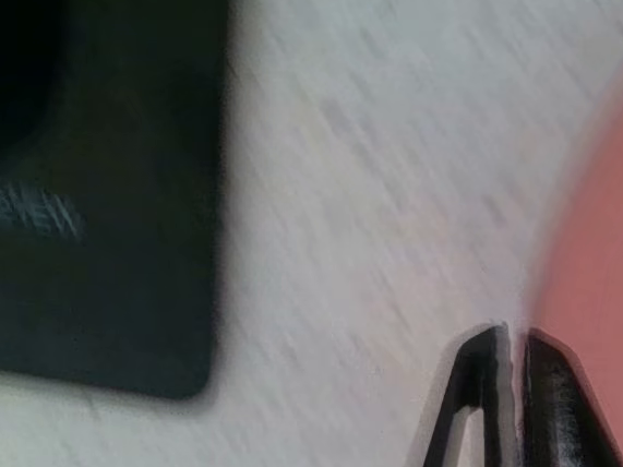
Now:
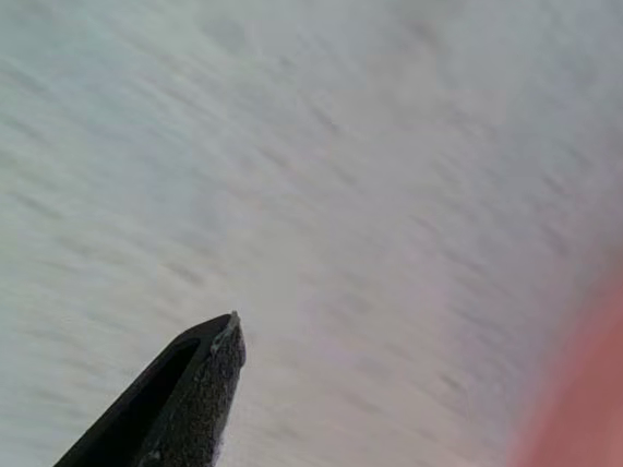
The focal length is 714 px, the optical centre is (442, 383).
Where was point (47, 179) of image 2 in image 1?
[393, 141]
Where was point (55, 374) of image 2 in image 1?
[388, 329]
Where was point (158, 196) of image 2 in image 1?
[486, 146]
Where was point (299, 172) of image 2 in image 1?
[611, 107]
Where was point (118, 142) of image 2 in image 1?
[454, 98]
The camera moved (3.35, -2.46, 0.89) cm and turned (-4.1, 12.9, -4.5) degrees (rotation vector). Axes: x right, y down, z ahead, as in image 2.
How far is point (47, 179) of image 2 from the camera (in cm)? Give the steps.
In image 1: (393, 141)
Lens distortion: small
Corrected for the turn = (393, 141) rotated by (4.1, -12.9, 4.5) degrees = (245, 61)
Disparity in x = 245 − 47 = 198 px
Pixels from centre = 245 − 442 = -197 px
Depth = (focal length × move right − pixels from centre × move ahead) ÷ disparity = (714 × 3.35 − (-197) × 0.89) ÷ 198 = (2391.9 − (-175.33)) ÷ 198 = 2567.23 ÷ 198 = 13.0 cm
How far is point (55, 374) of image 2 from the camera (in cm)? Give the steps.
In image 1: (388, 329)
Lens distortion: small
Corrected for the turn = (388, 329) rotated by (4.1, -12.9, 4.5) degrees = (226, 263)
Disparity in x = 226 − 55 = 171 px
Pixels from centre = 226 − 442 = -216 px
Depth = (focal length × move right − pixels from centre × move ahead) ÷ disparity = (714 × 3.35 − (-216) × 0.89) ÷ 171 = (2391.9 − (-192.24)) ÷ 171 = 2584.14 ÷ 171 = 15.1 cm
